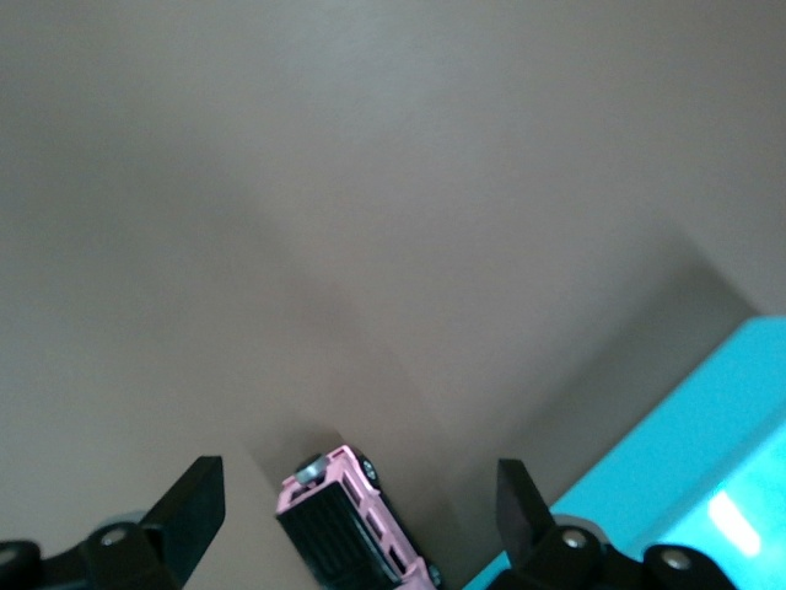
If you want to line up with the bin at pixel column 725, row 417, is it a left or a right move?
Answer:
right
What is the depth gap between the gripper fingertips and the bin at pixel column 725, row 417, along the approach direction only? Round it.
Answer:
~3in
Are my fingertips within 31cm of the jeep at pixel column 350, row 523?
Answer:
yes
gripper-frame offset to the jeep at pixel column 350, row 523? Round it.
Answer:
1in to the left, 3in down, 4in forward
